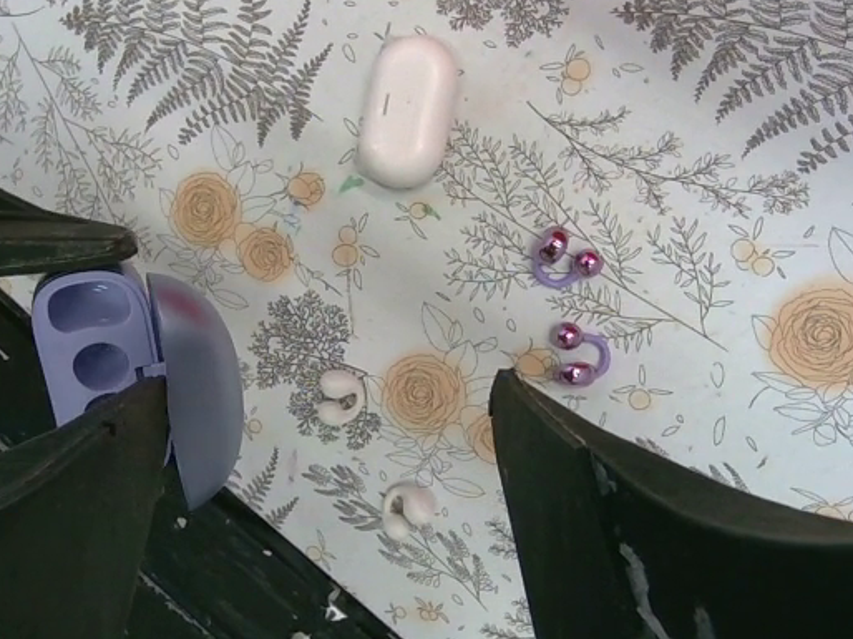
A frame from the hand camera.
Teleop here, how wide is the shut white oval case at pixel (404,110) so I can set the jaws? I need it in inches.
1.6in
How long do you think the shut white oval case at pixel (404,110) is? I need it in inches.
2.7in
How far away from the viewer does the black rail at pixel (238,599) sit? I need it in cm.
35.7cm
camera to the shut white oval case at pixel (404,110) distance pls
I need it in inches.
11.3in
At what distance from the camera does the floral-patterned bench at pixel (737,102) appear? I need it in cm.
27.2cm
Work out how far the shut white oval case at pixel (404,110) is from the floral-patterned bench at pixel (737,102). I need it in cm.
14.0cm
